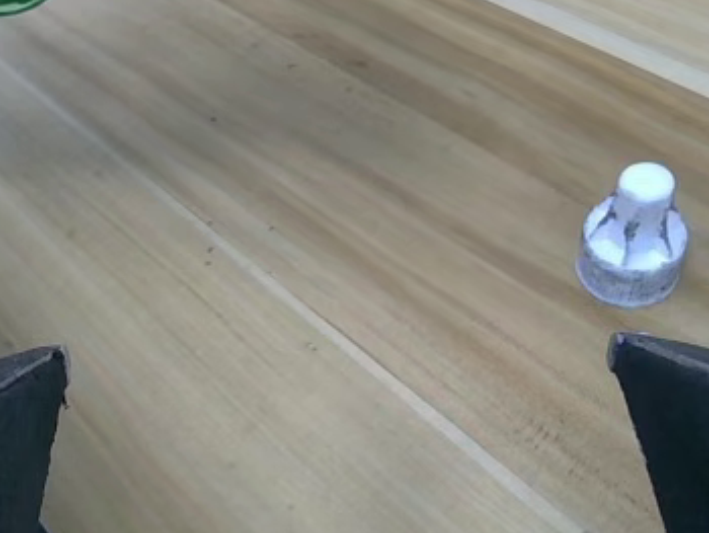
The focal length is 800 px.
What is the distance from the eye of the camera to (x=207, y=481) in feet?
0.837

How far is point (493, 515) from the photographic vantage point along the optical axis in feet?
0.780

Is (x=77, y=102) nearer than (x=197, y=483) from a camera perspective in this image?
No

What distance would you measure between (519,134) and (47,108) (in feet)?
0.697

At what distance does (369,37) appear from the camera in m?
0.352

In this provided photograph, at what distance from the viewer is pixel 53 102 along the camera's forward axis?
361mm

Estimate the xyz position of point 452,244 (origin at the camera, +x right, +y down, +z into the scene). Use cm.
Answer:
(3.5, -0.8, 28.9)

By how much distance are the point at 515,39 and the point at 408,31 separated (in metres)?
0.046

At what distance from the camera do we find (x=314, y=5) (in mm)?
368

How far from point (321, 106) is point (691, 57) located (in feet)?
0.476

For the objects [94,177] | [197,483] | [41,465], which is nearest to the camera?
[41,465]

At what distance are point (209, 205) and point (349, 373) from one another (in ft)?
0.311

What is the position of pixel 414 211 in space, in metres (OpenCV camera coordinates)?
(0.022, -0.020, 0.298)

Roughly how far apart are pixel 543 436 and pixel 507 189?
94 mm

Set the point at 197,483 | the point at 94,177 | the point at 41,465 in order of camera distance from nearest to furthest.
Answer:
the point at 41,465 → the point at 197,483 → the point at 94,177

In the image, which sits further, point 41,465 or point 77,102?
point 77,102

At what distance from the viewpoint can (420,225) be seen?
29.5 cm

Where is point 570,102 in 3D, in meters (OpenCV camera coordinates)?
(0.082, -0.063, 0.316)

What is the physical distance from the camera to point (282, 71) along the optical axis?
34.8 cm

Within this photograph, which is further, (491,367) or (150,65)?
(150,65)

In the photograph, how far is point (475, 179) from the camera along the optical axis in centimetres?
30.2

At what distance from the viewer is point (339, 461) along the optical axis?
253mm

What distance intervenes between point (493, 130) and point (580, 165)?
0.117 feet
